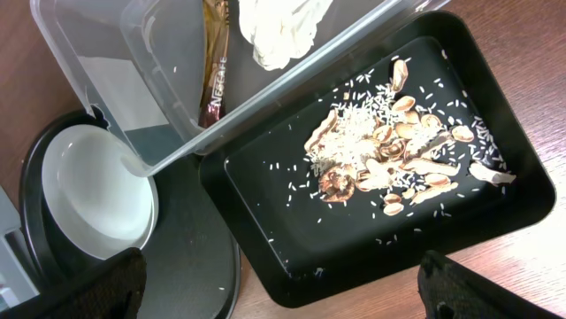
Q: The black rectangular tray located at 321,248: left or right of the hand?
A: right
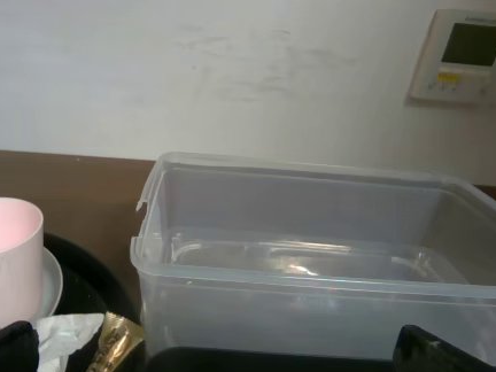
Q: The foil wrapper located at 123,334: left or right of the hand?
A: left
